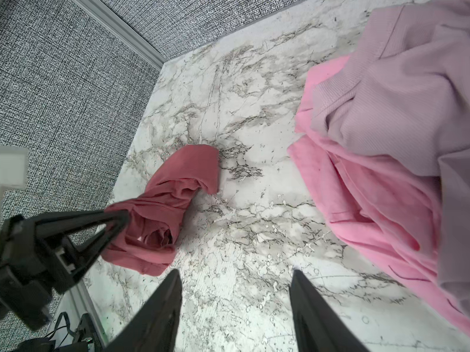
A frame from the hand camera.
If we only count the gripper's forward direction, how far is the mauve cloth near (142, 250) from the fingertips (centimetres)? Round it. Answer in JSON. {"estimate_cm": 14}
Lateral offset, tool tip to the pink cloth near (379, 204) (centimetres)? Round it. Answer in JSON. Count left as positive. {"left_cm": -12}
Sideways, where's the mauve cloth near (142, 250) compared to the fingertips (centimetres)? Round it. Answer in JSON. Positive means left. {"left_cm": 13}
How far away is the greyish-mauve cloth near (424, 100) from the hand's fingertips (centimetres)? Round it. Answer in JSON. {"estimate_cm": 17}
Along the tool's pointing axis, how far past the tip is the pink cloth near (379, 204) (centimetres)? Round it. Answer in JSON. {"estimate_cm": 7}
